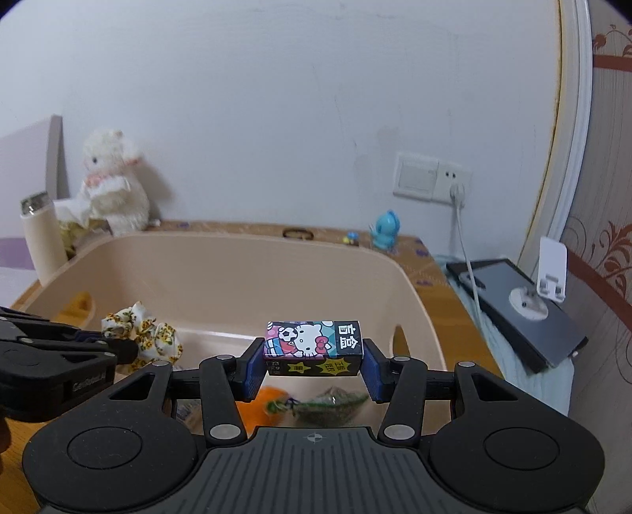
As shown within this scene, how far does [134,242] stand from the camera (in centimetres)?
25.4

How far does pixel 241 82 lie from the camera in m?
0.445

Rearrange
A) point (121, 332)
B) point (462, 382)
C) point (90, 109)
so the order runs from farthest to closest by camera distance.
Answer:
point (90, 109), point (121, 332), point (462, 382)

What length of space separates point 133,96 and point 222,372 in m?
0.632

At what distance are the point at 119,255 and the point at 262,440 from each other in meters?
0.280

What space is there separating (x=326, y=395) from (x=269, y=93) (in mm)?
503

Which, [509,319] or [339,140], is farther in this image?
[339,140]

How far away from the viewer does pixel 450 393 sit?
84 mm

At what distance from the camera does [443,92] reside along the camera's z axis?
0.452 metres

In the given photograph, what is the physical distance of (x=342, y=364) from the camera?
0.128 meters

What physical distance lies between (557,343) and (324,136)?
1.922 ft

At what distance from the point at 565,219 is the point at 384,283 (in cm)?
63.5

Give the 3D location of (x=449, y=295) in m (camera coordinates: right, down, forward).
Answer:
(0.210, 0.029, 0.429)

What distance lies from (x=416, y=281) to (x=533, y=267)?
464 mm

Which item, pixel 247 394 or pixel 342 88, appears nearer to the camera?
pixel 247 394

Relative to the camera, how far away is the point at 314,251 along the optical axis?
0.262 metres

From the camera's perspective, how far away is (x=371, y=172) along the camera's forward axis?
548 millimetres

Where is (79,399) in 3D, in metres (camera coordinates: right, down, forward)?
(-0.110, 0.057, 0.095)

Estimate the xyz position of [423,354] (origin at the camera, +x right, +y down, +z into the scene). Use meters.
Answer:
(0.068, 0.049, 0.174)

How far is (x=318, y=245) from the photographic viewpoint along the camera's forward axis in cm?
26.1

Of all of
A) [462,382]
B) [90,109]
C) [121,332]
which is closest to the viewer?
[462,382]

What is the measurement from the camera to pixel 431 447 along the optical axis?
51 mm

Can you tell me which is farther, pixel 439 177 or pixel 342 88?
pixel 439 177
